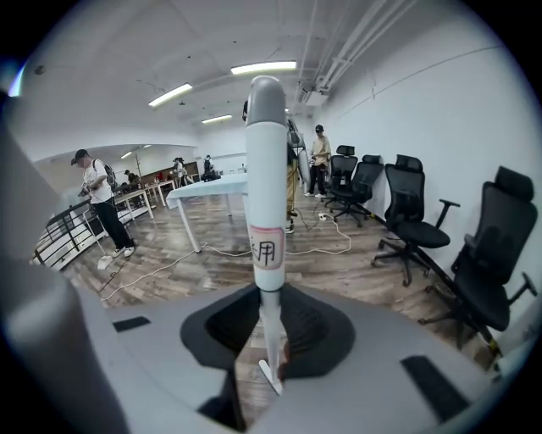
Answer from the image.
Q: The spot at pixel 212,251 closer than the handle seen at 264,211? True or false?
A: false
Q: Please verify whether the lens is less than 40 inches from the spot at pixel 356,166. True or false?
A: false
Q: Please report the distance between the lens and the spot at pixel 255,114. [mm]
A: 65 millimetres
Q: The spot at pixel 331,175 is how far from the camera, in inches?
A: 84.9 inches
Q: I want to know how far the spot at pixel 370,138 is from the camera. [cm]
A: 171.5 centimetres
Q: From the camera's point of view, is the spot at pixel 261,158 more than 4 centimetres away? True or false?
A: true
